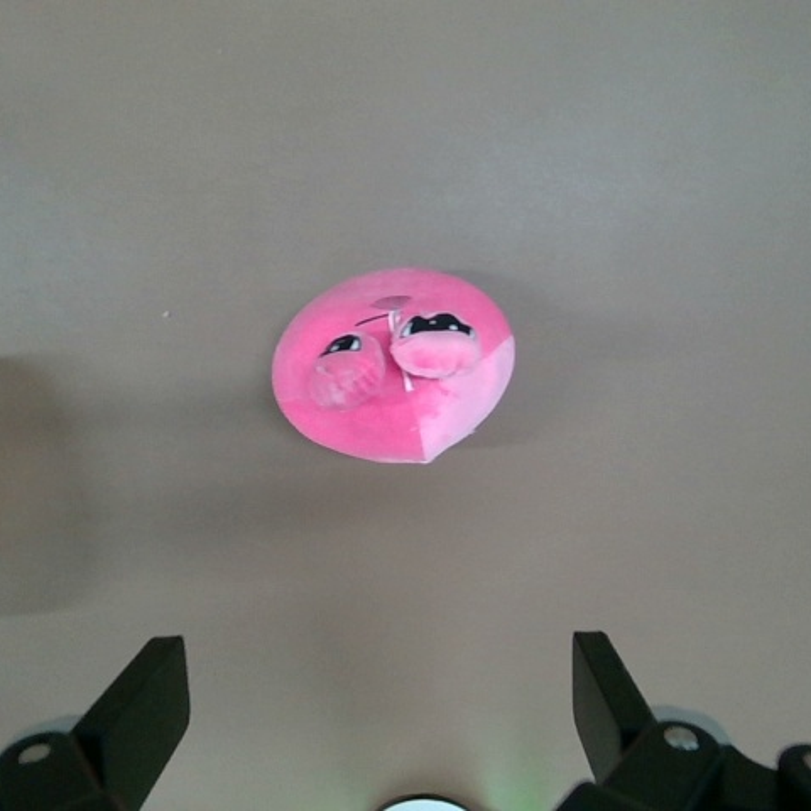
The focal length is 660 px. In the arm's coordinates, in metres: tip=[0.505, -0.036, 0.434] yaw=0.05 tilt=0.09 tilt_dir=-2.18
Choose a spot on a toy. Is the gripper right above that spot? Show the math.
Toy: pixel (396, 364)
Where the gripper would land: (427, 417)
Offset right in the image ≈ -0.020 m
Offset up in the image ≈ 0.038 m
Image right, in the arm's axes = (cos(yaw), sin(yaw)) = (cos(0.05), sin(0.05)) = (0.999, 0.050)
Image up, in the arm's axes = (-sin(yaw), cos(yaw)) = (-0.050, 0.999)
Move = offset right × image right + offset up × image up = -0.020 × (0.999, 0.050) + 0.038 × (-0.050, 0.999) = (-0.022, 0.037) m
New position = tip + move = (0.505, -0.036) + (-0.022, 0.037) = (0.483, 0.001) m
Length of the move = √((-0.022)² + 0.037²) = 0.043 m
Lined up (within 0.02 m)? 0.043 ≥ 0.02, so no
